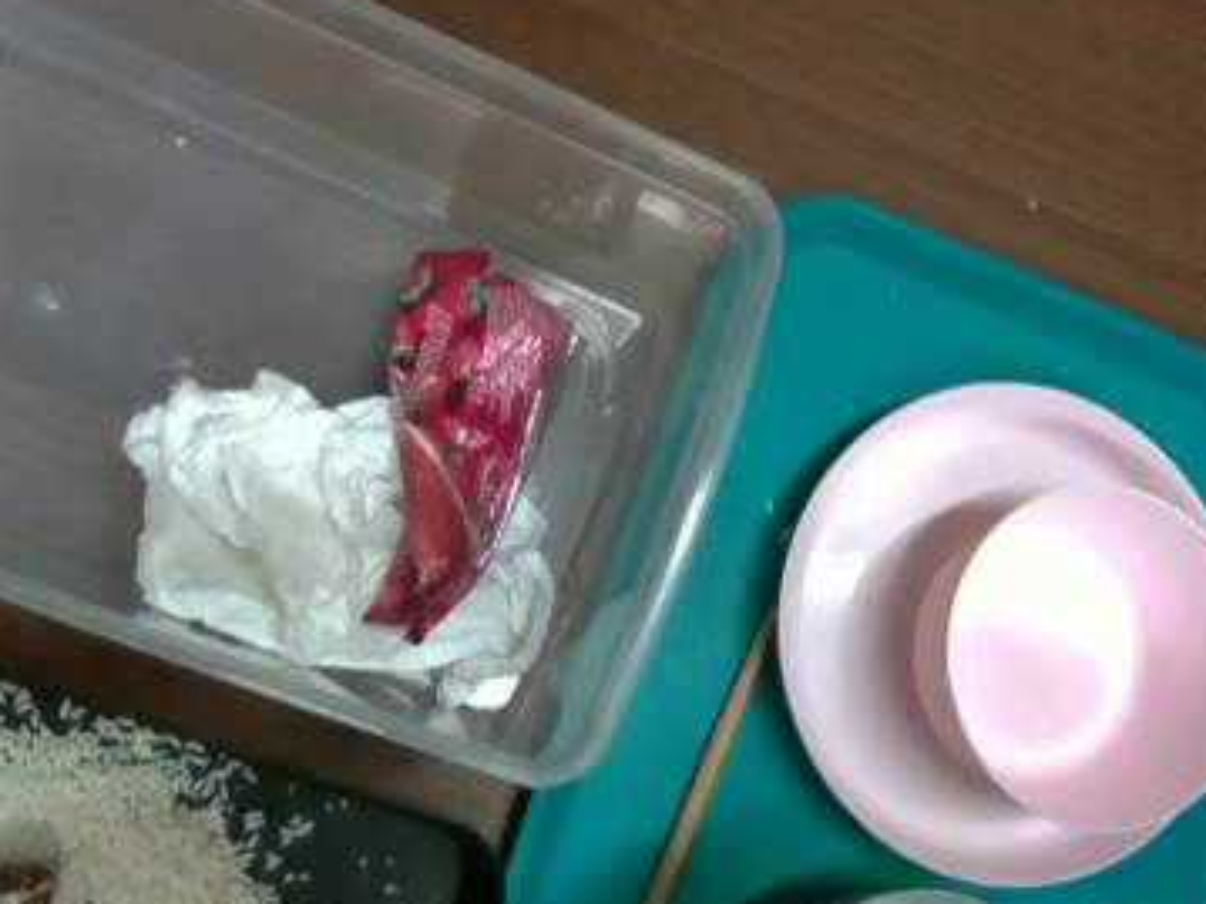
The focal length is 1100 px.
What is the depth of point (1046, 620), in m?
0.42
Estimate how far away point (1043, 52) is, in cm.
44.8
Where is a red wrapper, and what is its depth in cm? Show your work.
Location: (482, 334)
Edge pixels: (382, 623), (500, 276)
Size in pixels = sqrt((500 - 382)^2 + (623 - 276)^2) = 367 px
Physical size ≈ 12.1 cm
Depth = focal length * physical size / size in pixels = 1100 * 12.1 / 367 = 36.3 cm
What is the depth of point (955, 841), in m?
0.40
